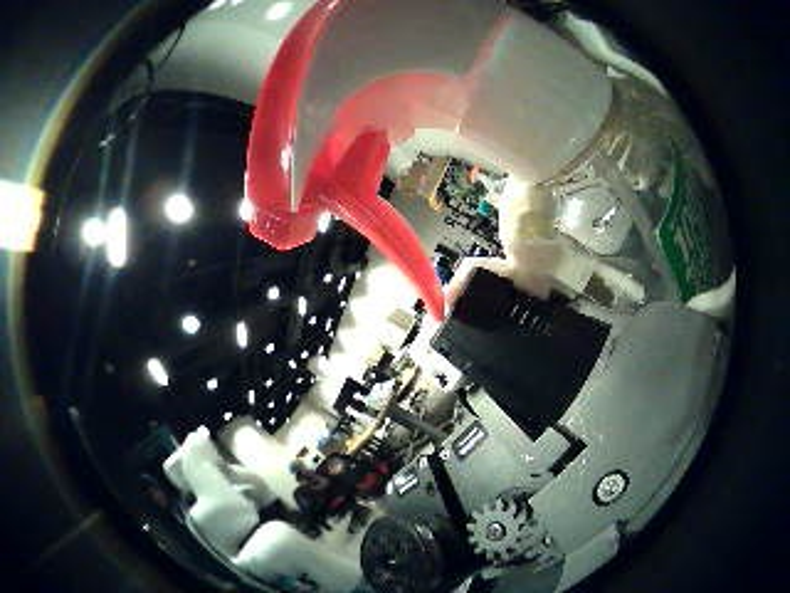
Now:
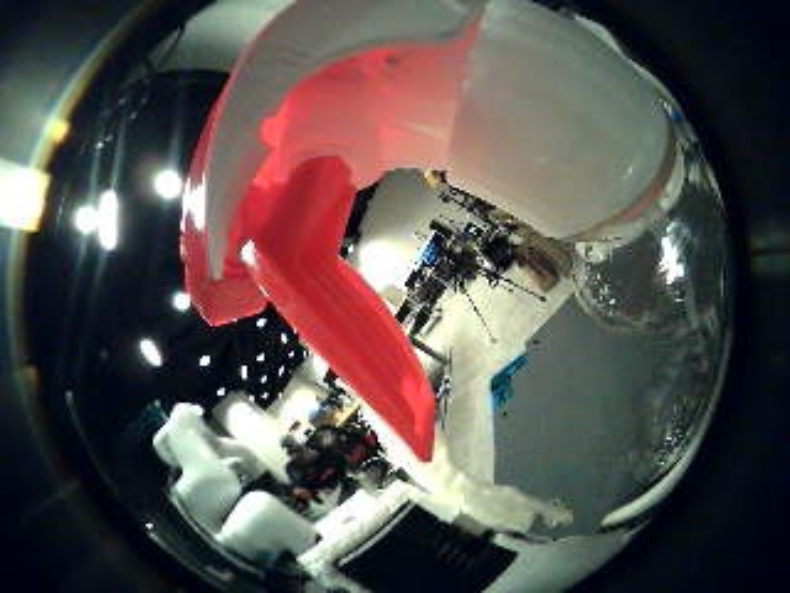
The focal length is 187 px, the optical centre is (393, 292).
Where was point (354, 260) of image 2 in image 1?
[362, 286]
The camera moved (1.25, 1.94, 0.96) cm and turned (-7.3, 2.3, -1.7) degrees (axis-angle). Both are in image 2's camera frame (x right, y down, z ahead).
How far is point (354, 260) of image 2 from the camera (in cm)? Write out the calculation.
In image 1: (362, 286)
Lens distortion: small
With the camera's turn undone = (362, 286) rotated by (7.3, -2.3, 1.7) degrees = (354, 261)
Disparity in y = 261 - 260 = 1 px, too small to triangulate
Depth by eye: about 606.8 cm
